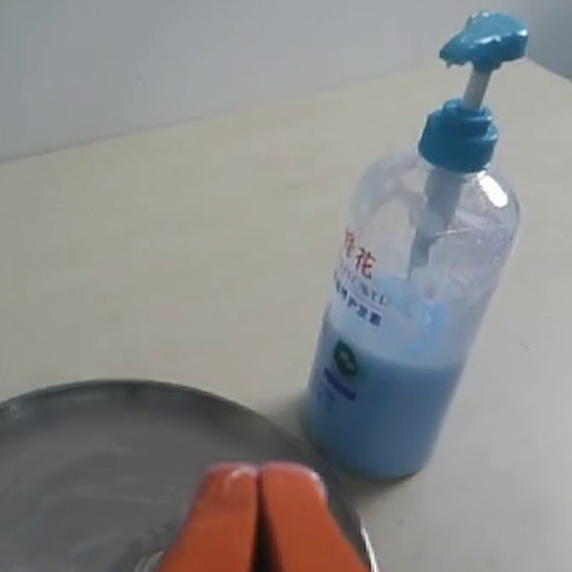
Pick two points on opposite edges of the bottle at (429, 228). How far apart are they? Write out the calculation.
Physical size: about 25.9 cm
Opposite edges: (349, 470), (501, 14)
Apparent size = sqrt((501 - 349)^2 + (470 - 14)^2) = 481 px
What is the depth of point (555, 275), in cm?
68.6
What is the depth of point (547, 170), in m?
0.827
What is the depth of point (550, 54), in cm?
112.6
